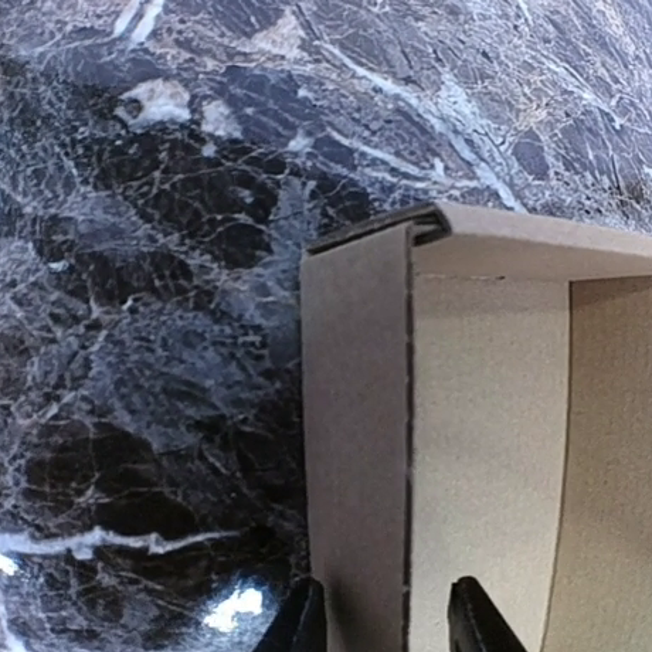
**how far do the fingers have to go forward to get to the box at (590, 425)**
5.4 centimetres

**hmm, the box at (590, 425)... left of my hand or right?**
right

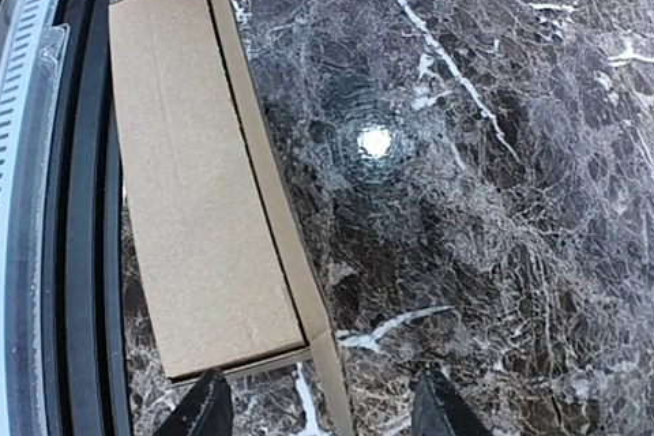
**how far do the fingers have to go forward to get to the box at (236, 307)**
4.7 centimetres

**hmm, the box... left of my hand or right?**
left

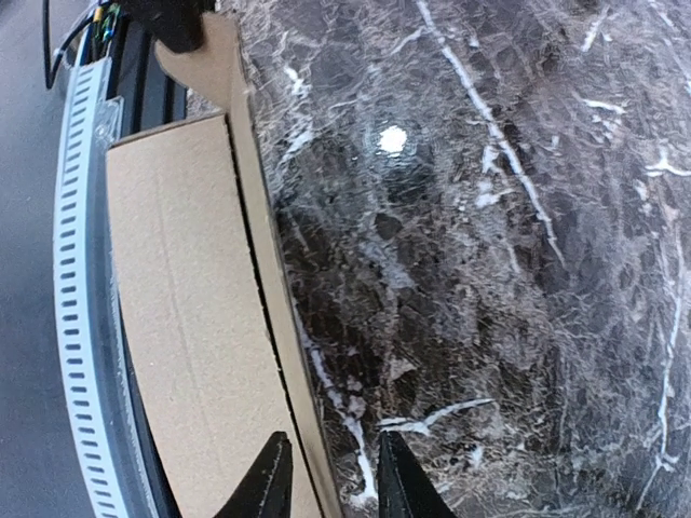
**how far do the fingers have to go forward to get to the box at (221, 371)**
1.8 centimetres

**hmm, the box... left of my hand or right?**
left

